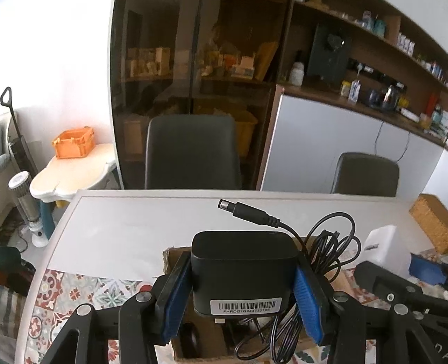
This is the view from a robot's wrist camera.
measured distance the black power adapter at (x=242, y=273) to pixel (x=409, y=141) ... 155 cm
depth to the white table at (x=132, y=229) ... 47 cm
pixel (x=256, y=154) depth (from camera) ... 125 cm
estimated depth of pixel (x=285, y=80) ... 109 cm
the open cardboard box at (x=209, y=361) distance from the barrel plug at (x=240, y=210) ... 16 cm
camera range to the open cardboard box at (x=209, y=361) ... 15 cm
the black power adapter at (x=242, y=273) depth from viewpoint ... 9 cm
